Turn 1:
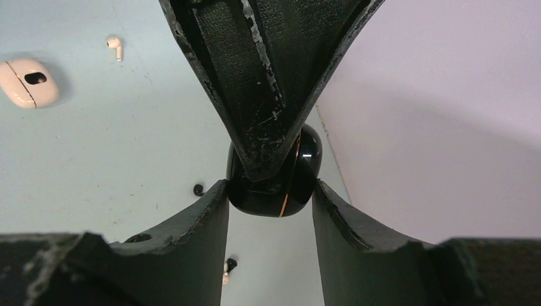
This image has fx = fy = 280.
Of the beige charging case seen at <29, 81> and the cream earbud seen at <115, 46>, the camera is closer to the beige charging case.
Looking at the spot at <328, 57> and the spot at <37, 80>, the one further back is the spot at <37, 80>.
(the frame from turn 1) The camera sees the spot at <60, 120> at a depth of 33cm.
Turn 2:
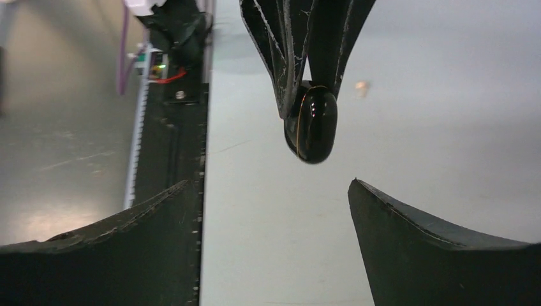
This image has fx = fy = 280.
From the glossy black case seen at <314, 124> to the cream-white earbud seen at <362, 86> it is 38cm.
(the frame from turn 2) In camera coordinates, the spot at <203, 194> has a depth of 46cm.
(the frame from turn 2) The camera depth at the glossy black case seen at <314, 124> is 16cm.
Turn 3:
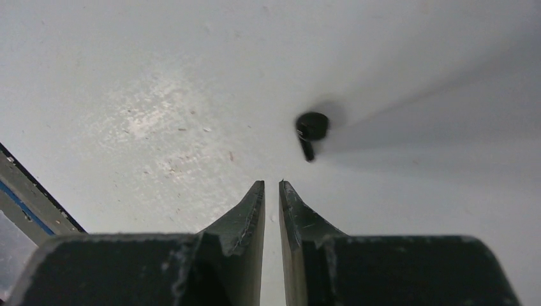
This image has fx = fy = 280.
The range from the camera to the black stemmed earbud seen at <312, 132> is 14cm.
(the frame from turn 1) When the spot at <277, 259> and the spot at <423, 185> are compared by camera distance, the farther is the spot at <423, 185>.
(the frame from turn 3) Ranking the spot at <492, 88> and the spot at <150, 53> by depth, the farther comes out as the spot at <150, 53>.
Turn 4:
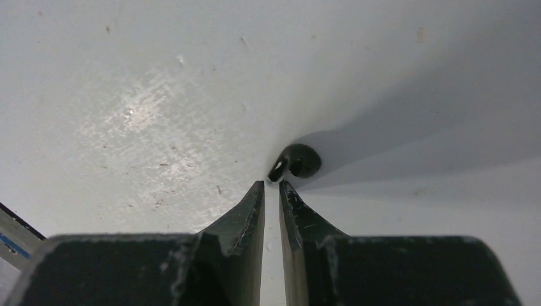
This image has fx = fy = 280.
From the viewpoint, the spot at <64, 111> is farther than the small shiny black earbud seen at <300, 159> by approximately 3cm.
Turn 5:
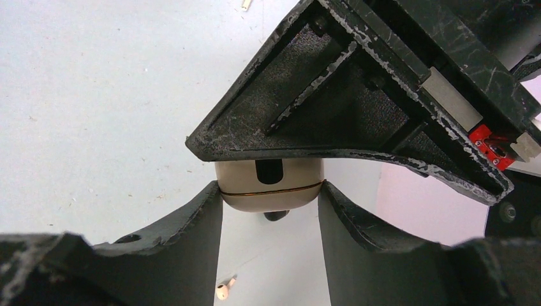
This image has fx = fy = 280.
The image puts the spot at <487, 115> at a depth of 10cm.
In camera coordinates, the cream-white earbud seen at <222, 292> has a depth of 35cm.
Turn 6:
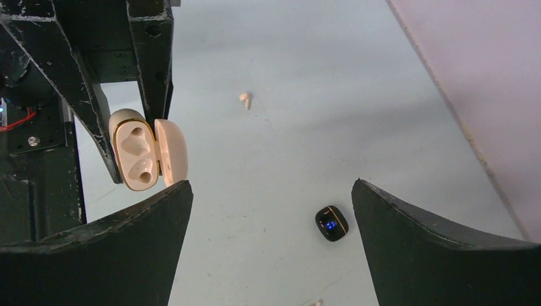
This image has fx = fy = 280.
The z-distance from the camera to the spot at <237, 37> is 55cm.
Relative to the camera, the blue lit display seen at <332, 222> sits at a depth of 43cm.
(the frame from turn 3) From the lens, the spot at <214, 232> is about 8cm away.
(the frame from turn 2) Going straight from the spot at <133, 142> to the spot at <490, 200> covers 61cm.
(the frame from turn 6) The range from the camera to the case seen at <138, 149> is 17cm.
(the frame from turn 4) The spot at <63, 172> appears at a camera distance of 20cm.
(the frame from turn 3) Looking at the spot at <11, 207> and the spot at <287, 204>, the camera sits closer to the spot at <287, 204>.
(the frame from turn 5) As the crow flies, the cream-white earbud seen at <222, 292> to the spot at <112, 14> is 33cm.
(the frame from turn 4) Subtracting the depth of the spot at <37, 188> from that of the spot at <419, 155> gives -11cm.
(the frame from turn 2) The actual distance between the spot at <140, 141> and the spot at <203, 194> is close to 15cm.
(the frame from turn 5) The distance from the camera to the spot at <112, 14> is 22cm.
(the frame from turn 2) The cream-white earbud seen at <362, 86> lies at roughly 50cm from the camera.
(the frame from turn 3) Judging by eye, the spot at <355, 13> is 11cm from the camera.
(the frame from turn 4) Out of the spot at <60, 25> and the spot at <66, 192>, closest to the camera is the spot at <60, 25>.
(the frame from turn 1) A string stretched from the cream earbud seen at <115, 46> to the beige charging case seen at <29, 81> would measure 12cm.
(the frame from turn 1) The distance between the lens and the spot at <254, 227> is 50cm.
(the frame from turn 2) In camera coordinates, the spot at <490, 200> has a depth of 44cm.
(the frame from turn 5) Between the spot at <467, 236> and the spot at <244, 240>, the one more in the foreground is the spot at <244, 240>.
